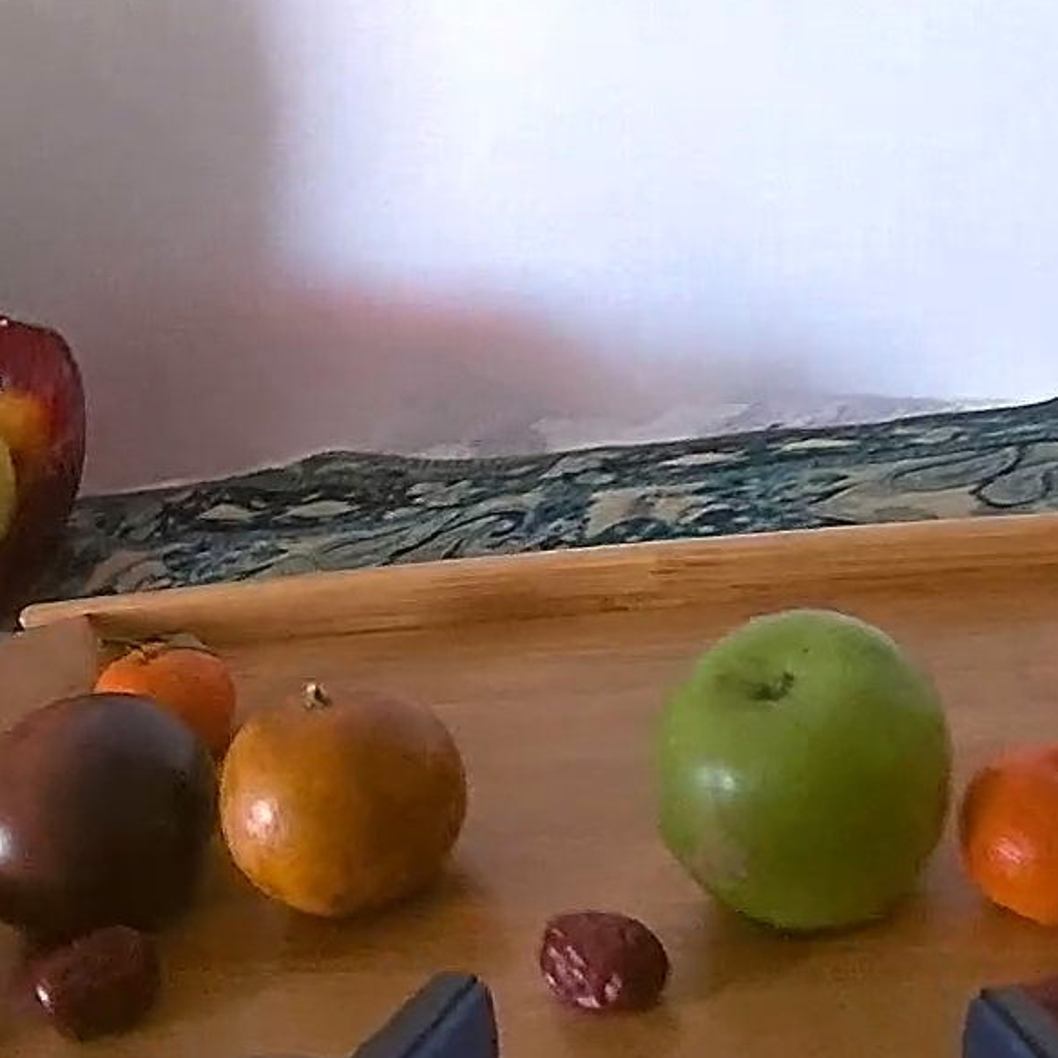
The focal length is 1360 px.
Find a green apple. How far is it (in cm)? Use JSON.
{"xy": [805, 745], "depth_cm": 24.1}
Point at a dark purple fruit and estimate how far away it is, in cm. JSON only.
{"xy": [91, 810], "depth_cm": 26.8}
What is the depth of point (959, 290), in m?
0.634
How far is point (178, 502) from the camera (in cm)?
59.7
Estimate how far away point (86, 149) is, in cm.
63.2
